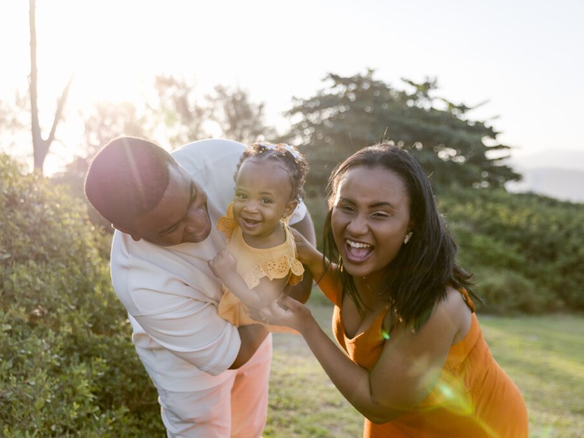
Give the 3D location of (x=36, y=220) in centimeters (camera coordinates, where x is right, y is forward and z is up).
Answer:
(-177, 347, -1)

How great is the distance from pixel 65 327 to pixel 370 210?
204 cm

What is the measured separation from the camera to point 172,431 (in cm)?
273

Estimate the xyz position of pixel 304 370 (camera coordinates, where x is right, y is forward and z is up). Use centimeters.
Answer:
(15, 641, -193)

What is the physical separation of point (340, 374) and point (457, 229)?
12.5m

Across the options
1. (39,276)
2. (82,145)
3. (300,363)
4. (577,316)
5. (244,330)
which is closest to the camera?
(244,330)

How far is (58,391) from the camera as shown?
2722 millimetres

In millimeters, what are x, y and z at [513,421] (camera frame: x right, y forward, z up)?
(1066, 2449, -976)

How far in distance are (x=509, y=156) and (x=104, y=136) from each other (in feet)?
61.3

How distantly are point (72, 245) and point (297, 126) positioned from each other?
21638 millimetres

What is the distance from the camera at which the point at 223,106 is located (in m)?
29.6

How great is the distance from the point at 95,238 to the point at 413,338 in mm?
3418

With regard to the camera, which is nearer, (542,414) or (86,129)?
(542,414)

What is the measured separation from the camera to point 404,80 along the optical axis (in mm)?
25014

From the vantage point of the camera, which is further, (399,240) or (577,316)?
(577,316)

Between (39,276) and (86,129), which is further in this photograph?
(86,129)

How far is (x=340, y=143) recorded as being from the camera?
22647mm

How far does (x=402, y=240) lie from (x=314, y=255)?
750 mm

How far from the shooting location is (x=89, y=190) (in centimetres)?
209

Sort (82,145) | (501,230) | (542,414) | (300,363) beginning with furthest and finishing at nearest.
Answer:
(82,145) → (501,230) → (300,363) → (542,414)

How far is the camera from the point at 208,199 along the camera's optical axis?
273 cm

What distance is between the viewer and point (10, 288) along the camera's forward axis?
2.99m

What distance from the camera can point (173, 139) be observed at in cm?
2295
